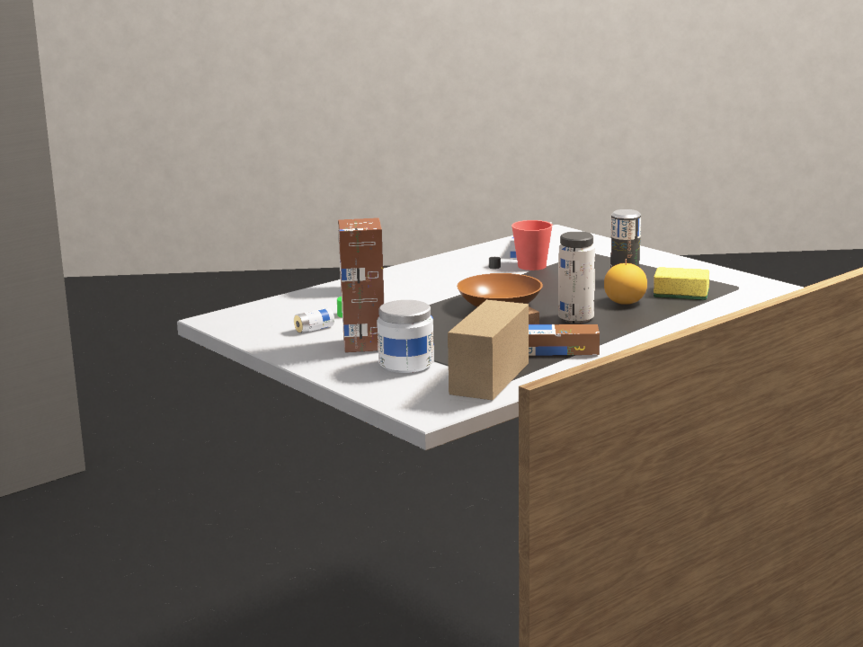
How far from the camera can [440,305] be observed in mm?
2459

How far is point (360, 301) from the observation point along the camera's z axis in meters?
2.211

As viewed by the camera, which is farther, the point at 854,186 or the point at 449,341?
the point at 854,186

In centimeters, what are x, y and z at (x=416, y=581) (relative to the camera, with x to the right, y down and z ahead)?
(-3.7, 63.7, 343.8)

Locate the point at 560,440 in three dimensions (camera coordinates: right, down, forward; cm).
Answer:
(16.5, 15.0, 178.0)

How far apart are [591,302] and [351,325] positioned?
0.418 meters

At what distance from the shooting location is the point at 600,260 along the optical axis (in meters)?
2.702

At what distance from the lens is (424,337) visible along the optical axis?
6.993 ft

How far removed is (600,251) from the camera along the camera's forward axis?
2.771 meters

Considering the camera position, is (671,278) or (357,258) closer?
(357,258)

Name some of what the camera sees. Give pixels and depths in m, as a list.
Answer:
- jar (576,277): 2.316 m

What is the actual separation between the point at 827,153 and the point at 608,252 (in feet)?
11.679

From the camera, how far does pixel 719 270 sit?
2624 mm

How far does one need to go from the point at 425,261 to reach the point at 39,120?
1.526 meters

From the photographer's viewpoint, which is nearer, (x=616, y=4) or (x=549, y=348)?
(x=549, y=348)

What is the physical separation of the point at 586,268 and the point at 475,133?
3.651 meters

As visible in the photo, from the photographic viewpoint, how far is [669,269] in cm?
249.7

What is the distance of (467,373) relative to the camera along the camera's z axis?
2030mm
